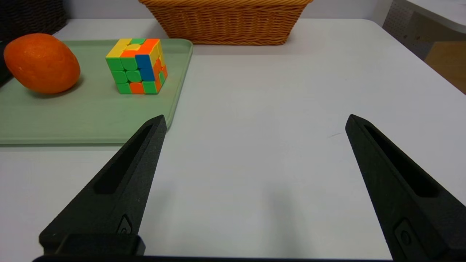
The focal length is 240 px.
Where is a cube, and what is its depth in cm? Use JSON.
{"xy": [135, 59], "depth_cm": 28.9}
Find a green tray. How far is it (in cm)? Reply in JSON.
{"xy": [88, 115], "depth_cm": 29.4}
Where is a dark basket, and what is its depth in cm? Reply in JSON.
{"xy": [30, 16], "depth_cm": 43.4}
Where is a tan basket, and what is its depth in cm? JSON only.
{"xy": [214, 22], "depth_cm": 41.0}
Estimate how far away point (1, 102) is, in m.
0.31
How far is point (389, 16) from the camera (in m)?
0.83
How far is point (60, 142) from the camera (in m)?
0.25
